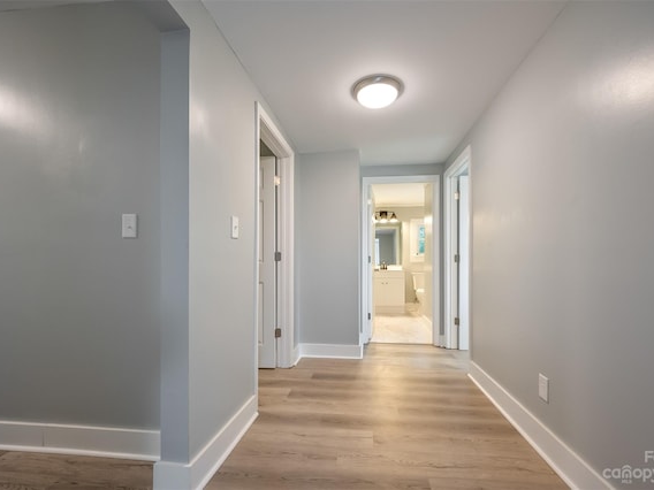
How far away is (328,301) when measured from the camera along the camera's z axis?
316 centimetres

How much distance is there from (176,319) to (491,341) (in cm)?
209

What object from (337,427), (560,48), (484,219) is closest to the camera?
(560,48)

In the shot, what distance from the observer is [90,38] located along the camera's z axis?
62.1 inches

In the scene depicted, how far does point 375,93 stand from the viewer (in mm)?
1939

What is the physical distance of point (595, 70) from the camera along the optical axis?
1.15 m

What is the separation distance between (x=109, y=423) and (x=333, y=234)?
2.25 metres

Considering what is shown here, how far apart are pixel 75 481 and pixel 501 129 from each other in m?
3.02

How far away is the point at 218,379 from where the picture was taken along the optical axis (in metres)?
1.49

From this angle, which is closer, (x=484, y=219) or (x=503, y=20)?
(x=503, y=20)

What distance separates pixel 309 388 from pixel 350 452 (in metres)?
0.88

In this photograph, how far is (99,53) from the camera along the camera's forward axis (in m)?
1.57

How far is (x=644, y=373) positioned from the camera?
0.95 m

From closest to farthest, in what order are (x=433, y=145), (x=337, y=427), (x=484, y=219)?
(x=337, y=427), (x=484, y=219), (x=433, y=145)

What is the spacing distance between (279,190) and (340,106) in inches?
39.4

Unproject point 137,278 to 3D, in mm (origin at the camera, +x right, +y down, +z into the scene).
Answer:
(-944, 170, 1520)

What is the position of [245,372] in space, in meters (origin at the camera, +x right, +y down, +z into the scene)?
(-0.49, 0.77, 1.83)

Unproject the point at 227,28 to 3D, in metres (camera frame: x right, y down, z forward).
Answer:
(-0.50, -1.10, 1.52)

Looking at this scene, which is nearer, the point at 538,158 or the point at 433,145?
the point at 538,158

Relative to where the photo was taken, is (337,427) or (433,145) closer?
(337,427)

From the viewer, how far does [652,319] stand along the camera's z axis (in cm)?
92

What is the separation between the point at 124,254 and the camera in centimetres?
153

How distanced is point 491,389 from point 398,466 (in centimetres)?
111
